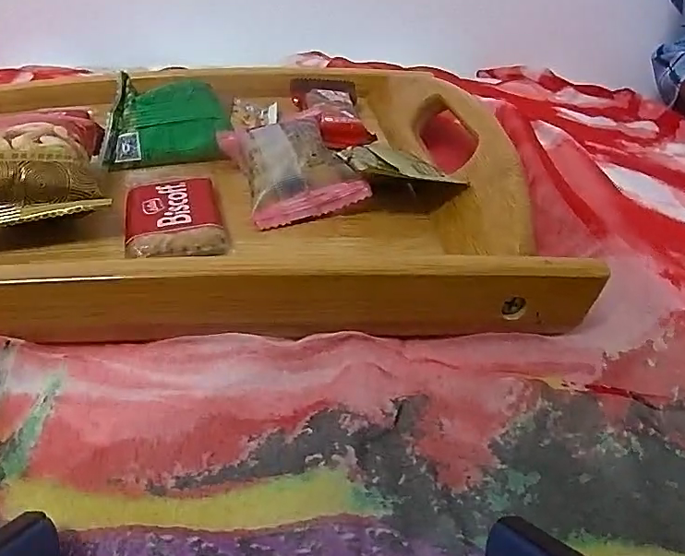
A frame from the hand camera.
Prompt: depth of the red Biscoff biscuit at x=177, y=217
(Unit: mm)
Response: It's roughly 245 mm from the lens.

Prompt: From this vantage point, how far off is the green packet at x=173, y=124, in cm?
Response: Estimated at 30.4 cm.

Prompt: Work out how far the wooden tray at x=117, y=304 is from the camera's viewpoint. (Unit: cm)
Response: About 19.3 cm from the camera.

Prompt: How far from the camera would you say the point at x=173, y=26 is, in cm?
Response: I'd estimate 63.8 cm.

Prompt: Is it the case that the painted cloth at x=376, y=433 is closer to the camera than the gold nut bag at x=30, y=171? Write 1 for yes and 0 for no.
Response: 1

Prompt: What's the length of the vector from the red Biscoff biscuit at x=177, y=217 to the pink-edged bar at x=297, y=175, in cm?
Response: Estimated: 4.9 cm.

